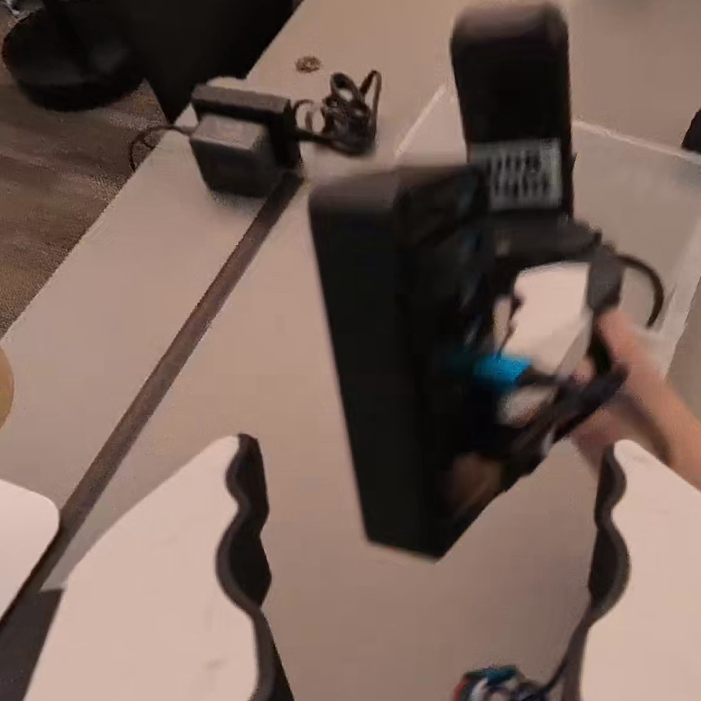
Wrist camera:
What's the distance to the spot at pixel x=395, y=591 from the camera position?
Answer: 503 millimeters
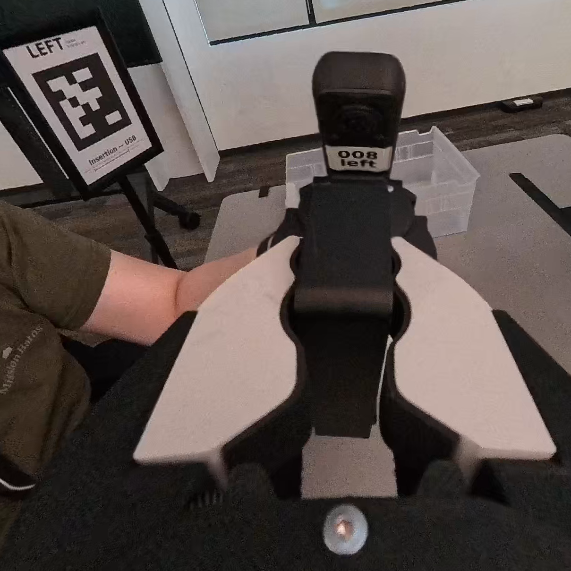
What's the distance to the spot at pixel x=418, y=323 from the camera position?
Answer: 86 millimeters
